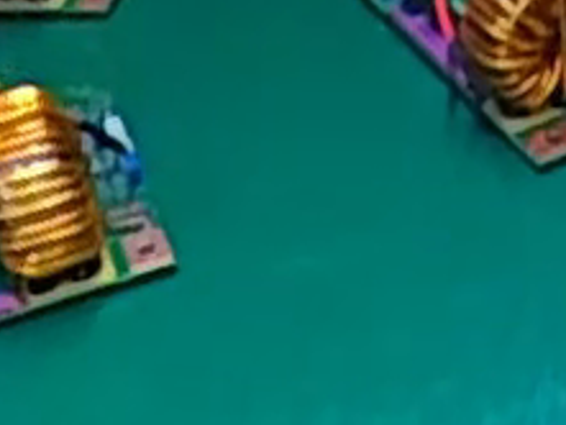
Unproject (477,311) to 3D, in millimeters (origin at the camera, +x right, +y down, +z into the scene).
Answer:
(66, 34, 591)

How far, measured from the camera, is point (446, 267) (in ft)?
2.001

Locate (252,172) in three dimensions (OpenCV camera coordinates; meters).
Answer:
(-0.011, -0.015, 0.672)

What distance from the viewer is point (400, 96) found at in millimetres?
717

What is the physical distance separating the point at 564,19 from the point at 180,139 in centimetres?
16.0

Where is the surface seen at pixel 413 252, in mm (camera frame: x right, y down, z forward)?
(46, 14, 620)

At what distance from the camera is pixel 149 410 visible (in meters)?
0.590

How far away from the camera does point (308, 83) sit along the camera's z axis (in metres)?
0.730

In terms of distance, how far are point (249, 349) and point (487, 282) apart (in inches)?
3.35

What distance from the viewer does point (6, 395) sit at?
23.79 inches

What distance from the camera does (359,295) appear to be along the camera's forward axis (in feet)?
1.999

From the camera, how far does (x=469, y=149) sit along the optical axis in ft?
2.219

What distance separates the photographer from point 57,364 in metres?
0.611

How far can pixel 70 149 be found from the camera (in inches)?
24.21
